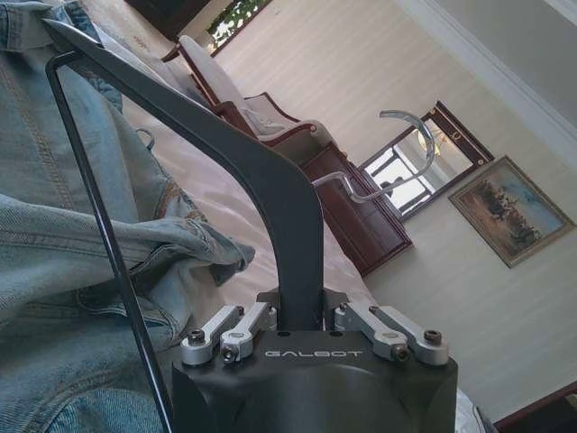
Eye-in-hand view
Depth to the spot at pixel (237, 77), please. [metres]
4.22
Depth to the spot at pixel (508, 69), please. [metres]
3.12
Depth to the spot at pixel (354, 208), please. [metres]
3.06
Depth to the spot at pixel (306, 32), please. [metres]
3.95
